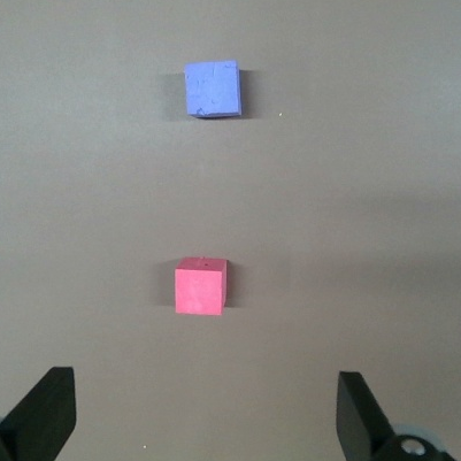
Measure how far the block @ (212,82) sits above or below the gripper's centerline in the wrist view.
The block @ (212,82) is 200 mm up.
I'd like the distance from the camera to the block @ (212,82).
Roughly 519 mm.
